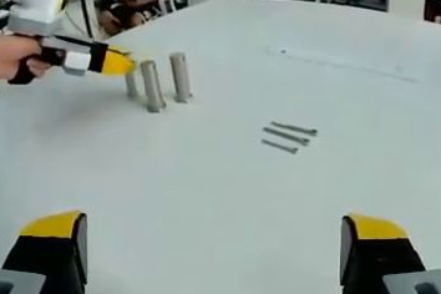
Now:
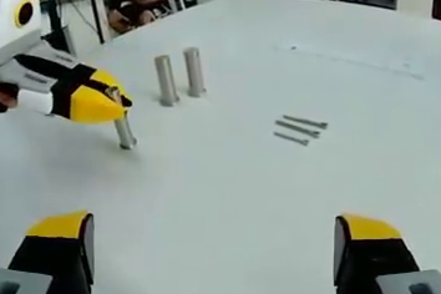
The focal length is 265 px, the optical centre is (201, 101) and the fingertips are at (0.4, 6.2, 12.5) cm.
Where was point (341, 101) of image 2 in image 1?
[332, 106]
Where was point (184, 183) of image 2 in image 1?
[172, 190]
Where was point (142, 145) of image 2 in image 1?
[130, 150]
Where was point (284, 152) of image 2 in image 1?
[274, 159]
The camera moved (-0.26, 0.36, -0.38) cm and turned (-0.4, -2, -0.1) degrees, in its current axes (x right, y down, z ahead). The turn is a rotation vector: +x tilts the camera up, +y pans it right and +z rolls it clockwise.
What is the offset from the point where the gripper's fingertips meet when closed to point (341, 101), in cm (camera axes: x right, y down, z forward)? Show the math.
In image 1: (332, 106)
Lens distortion: too large to triangulate
Depth ≈ 30.6 cm
Right of the camera ≈ 18.0 cm
Down from the camera ≈ 0.0 cm
Offset = (right, down, depth) − fingertips = (18.0, 0.0, 30.6) − (0.4, 6.2, 12.5) = (17.6, -6.2, 18.1) cm
Between the fingers? no
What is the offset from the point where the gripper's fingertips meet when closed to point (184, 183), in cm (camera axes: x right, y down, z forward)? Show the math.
In image 1: (172, 190)
Lens distortion: small
Without the rotation = (172, 190) rotated by (0.4, 2, 0.1) degrees = (181, 188)
Disparity in y = 188 − 183 = 5 px, too small to triangulate
Depth ≈ 22.9 cm
Right of the camera ≈ -1.5 cm
Down from the camera ≈ 7.4 cm
Offset = (right, down, depth) − fingertips = (-1.5, 7.4, 22.9) − (0.4, 6.2, 12.5) = (-1.9, 1.2, 10.4) cm
Between the fingers? no
